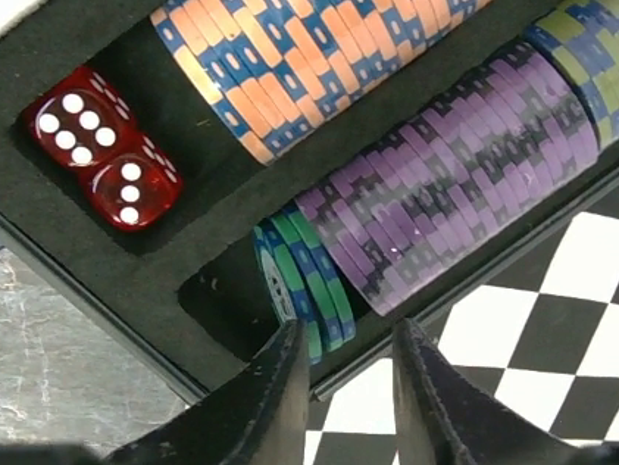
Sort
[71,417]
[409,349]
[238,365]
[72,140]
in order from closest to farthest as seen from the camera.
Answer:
[409,349] < [72,140] < [238,365] < [71,417]

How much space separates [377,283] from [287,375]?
5.0cm

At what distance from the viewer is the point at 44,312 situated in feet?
0.688

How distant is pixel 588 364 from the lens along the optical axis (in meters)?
0.274

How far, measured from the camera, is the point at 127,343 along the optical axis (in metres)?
0.159

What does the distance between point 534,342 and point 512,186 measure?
137 mm

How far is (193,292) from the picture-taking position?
170 mm

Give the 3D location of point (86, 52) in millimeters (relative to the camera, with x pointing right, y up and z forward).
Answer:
(-44, 36, 132)

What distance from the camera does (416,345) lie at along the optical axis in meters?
0.119

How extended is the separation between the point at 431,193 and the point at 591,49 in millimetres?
49

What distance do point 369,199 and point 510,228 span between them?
0.158 ft

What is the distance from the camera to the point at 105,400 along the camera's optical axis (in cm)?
22.8

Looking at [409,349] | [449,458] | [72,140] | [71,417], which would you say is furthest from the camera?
[71,417]

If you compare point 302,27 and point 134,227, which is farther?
point 134,227

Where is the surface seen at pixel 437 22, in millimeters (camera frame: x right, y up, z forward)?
(27, 43, 131)

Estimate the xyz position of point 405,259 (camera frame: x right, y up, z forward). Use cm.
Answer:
(2.3, -0.7, 15.0)

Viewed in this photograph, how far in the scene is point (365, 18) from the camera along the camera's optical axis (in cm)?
12.4

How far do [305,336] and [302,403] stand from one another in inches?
0.57

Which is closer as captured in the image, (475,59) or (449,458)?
(449,458)

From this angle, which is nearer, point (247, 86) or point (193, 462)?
point (193, 462)

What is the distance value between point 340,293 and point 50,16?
3.27 inches

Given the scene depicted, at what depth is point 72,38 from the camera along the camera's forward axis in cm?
13.0

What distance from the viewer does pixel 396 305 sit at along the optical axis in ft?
0.520
